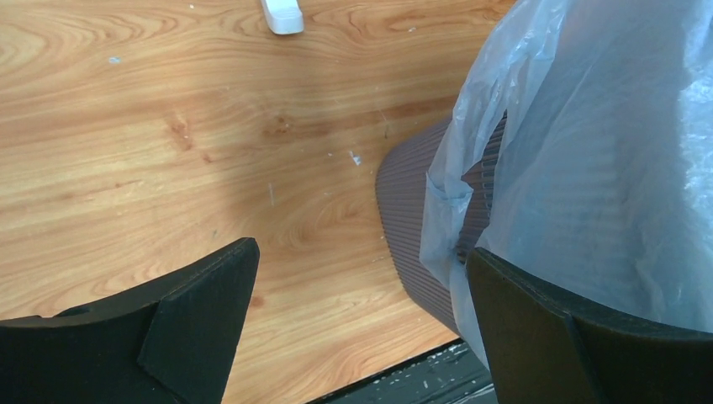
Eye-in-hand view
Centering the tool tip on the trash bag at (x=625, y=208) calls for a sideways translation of eight centimetres right.
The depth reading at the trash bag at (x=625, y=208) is eleven centimetres.
